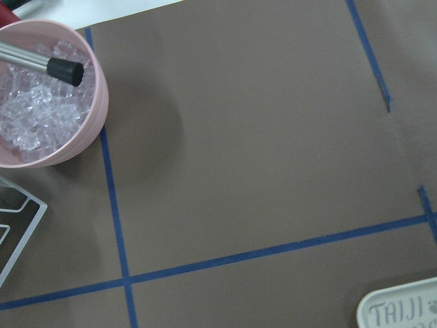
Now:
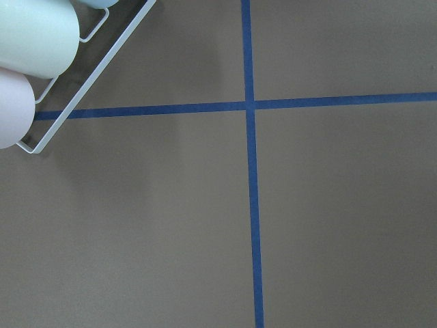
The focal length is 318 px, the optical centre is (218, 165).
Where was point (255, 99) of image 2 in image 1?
[130, 275]
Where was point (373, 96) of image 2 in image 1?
[227, 257]
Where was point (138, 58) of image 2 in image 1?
[36, 255]
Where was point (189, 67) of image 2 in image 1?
[75, 257]
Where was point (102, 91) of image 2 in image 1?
[10, 286]
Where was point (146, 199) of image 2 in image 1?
out of view
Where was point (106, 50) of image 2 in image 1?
[12, 253]
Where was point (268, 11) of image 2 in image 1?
[132, 201]
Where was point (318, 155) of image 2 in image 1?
[189, 317]
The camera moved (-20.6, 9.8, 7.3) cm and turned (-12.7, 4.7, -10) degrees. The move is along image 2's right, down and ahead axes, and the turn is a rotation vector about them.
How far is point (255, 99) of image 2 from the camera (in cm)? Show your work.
Same point in image 1: (130, 275)
Lens distortion: small
With the camera's turn undone = (130, 275) rotated by (12.7, -4.7, 10) degrees = (94, 184)
Shift in x = 94 - 255 = -161 px
Pixels from centre = 94 - 218 = -124 px
Depth = (focal length * move right - pixels from centre * move ahead) / shift = (318 * (-20.6) - (-124) * 7.3) / (-161) = (-6550.8 - (-905.2)) / (-161) = -5645.6 / (-161) = 35.1 cm
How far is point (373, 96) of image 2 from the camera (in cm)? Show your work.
Same point in image 1: (227, 257)
Lens distortion: small
With the camera's turn undone = (227, 257) rotated by (12.7, -4.7, 10) degrees = (192, 182)
Shift in x = 192 - 373 = -181 px
Pixels from centre = 192 - 218 = -26 px
Depth = (focal length * move right - pixels from centre * move ahead) / shift = (318 * (-20.6) - (-26) * 7.3) / (-181) = (-6550.8 - (-189.8)) / (-181) = -6361 / (-181) = 35.1 cm
